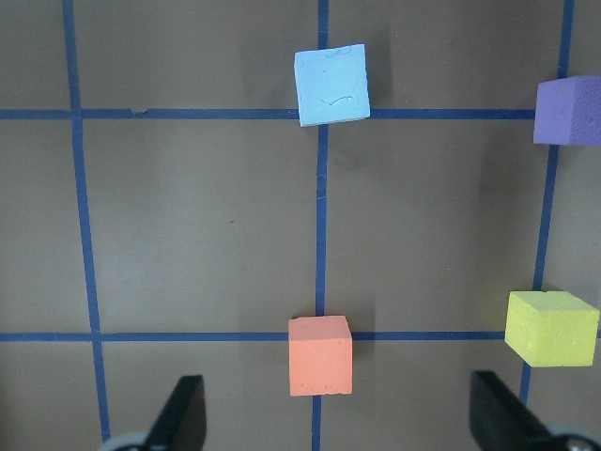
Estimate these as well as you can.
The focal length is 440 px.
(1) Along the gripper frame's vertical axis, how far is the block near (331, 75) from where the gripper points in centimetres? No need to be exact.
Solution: up 16 cm
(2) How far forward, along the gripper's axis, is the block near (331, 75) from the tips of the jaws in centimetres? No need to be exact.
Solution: ~22 cm
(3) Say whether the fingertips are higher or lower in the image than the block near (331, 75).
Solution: lower
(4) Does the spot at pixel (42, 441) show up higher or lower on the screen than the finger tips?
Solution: lower
